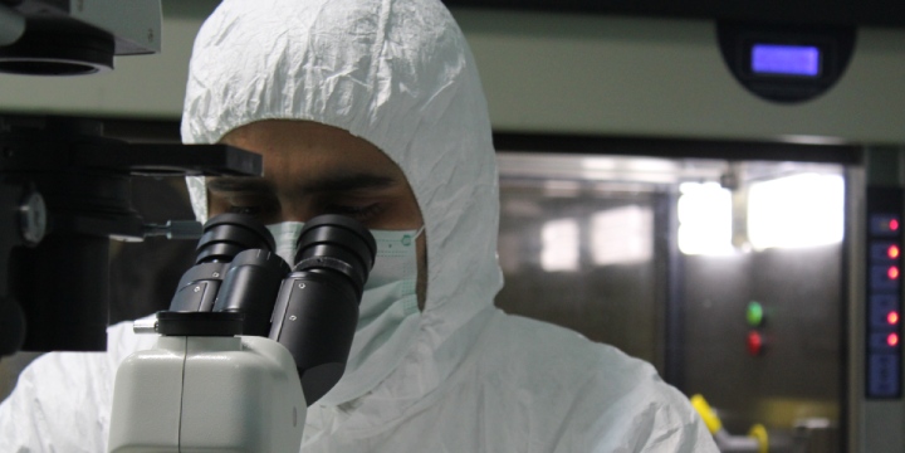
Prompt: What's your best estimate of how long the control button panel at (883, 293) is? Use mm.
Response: Approximately 217 millimetres.

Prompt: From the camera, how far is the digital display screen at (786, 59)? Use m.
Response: Approximately 1.534 metres.

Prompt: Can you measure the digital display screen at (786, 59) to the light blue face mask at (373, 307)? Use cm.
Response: Approximately 55.8 centimetres.

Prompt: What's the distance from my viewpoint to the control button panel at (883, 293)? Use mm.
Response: Approximately 1583 millimetres.

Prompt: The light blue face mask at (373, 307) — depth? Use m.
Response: Approximately 1.220 metres.

